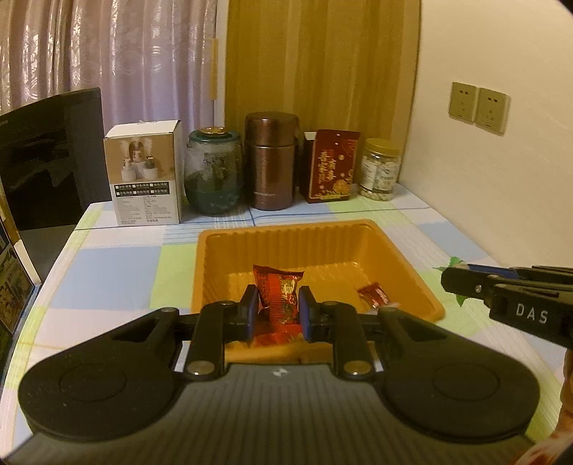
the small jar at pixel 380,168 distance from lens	595 millimetres
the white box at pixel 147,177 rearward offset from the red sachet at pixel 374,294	89 millimetres
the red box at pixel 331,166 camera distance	563 millimetres
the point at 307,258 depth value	408 millimetres
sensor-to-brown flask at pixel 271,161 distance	519 millimetres
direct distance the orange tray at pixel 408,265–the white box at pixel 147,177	444 millimetres
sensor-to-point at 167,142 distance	411 millimetres
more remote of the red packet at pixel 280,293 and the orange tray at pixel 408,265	the orange tray
